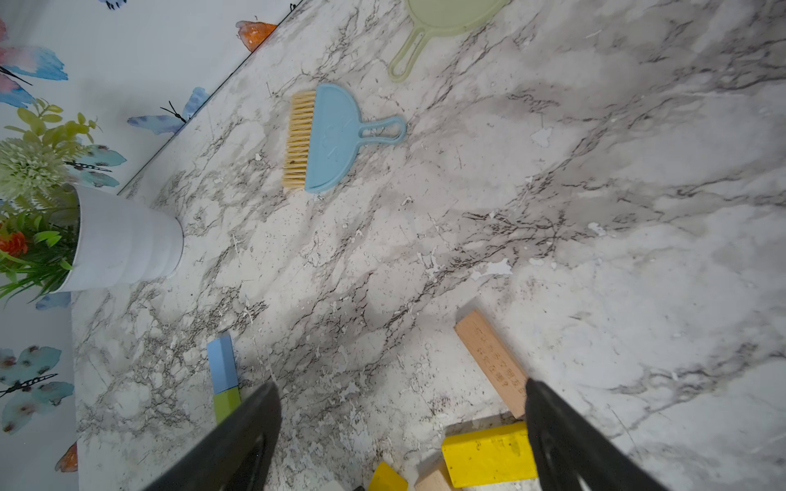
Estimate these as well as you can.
**Question:** What lateral offset do the fingertips have to make up to be aligned with the yellow block at x=489, y=456?
**Answer:** Right: 7.2 cm

**Question:** How far is the light blue block at x=219, y=348 from the end of the gripper fingers?
**Answer:** 34.2 cm

**Question:** How far away from the viewer does the yellow block at x=489, y=456 sit?
**Answer:** 21.1 cm

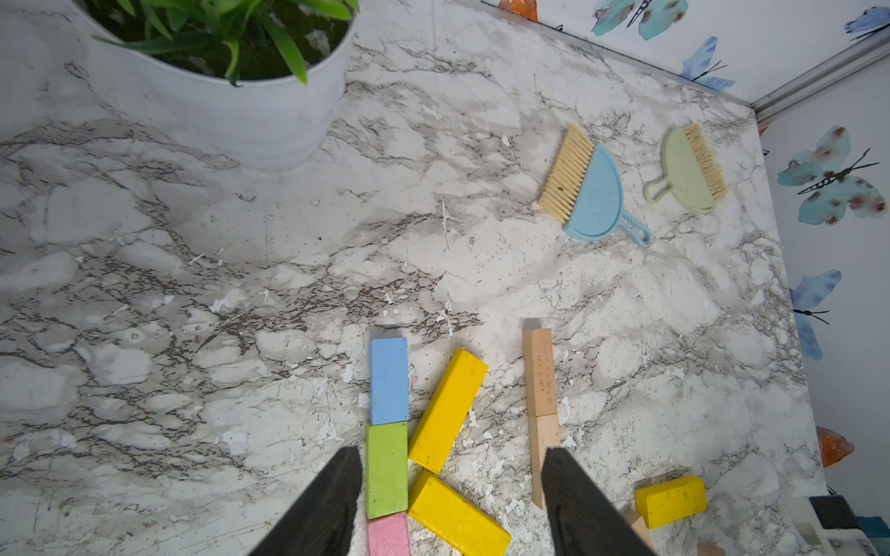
**Question:** What lateral offset do the fingertips have to make up to be aligned with the blue block at x=387, y=350?
**Answer:** Left: 4.8 cm

**Question:** How far is the plain tan block at x=536, y=337 from the end of the gripper fingers?
**Answer:** 21.8 cm

**Question:** How far away from the viewer does the yellow bar at x=446, y=412 sit?
**Answer:** 25.5 cm

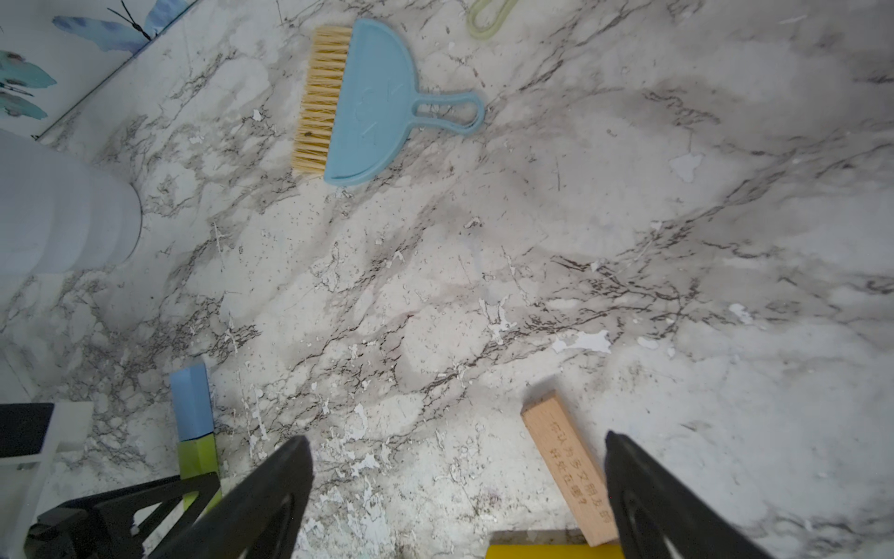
**Question:** What lateral offset do the fingertips have to make up to be aligned with the green block at x=197, y=453?
**Answer:** Left: 22.8 cm

**Question:** How far is the light blue block at x=191, y=397 from the end of the gripper fingers?
**Answer:** 30.7 cm

**Question:** How far away from the viewer does the green block at x=197, y=453 sit?
**Answer:** 28.0 cm

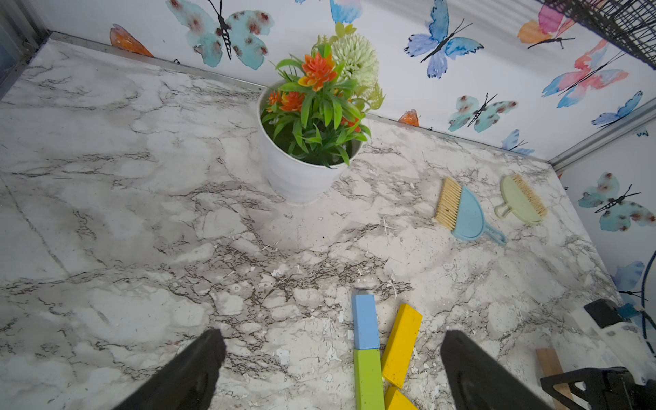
**Question:** What lateral offset do the fingertips have to make up to be aligned with the yellow block at x=395, y=362?
**Answer:** Right: 8.0 cm

**Question:** How far is the green block at x=370, y=397 from the end of the gripper fingers?
**Answer:** 22.9 cm

**Question:** How far away from the viewer does the yellow block at x=395, y=362 sit?
**Answer:** 28.6 cm

